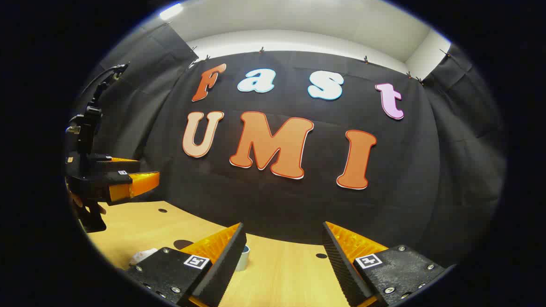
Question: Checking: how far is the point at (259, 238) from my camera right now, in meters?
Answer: Estimated at 0.598 m.

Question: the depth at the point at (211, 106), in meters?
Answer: 0.760 m from the camera.

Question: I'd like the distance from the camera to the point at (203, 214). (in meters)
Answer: 0.666 m or so.

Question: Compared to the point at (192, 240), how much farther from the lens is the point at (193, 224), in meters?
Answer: Something like 0.141 m.

